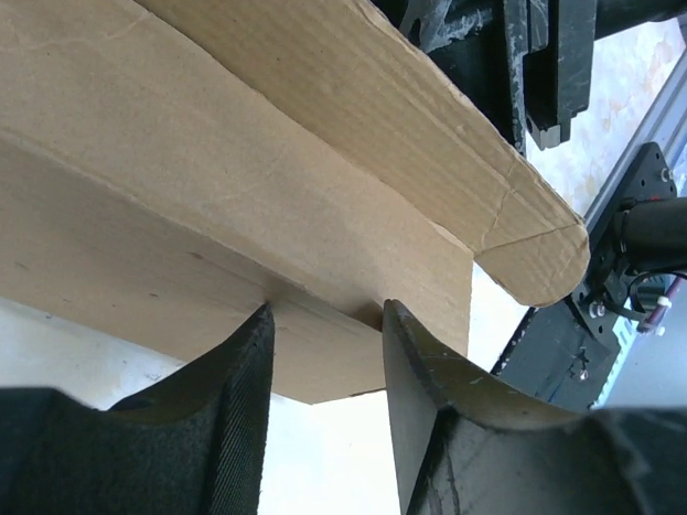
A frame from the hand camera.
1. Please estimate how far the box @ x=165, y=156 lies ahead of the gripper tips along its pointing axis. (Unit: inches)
0.2 in
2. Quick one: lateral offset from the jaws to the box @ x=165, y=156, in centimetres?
Left 3.8 cm
